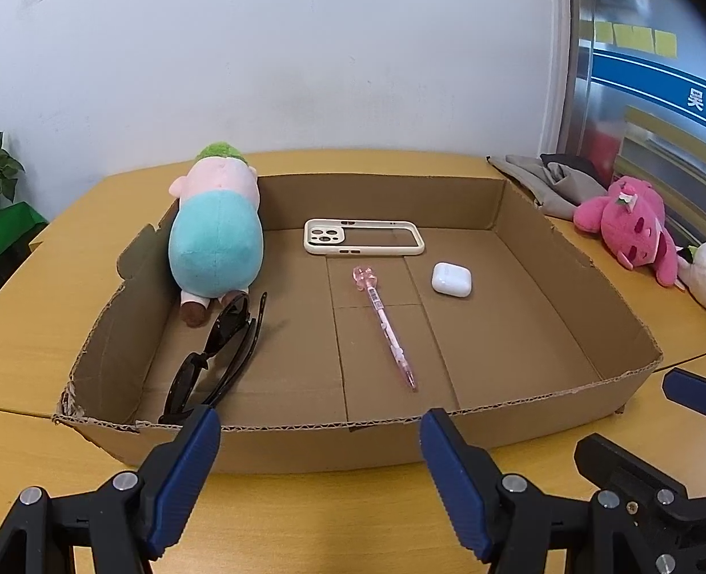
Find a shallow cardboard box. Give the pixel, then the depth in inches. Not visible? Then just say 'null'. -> (534, 413), 7 inches
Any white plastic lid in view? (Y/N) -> N
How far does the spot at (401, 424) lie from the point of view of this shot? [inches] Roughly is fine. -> It's about 6 inches away.
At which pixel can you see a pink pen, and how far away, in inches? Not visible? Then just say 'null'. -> (386, 321), 13 inches
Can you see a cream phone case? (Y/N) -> Y
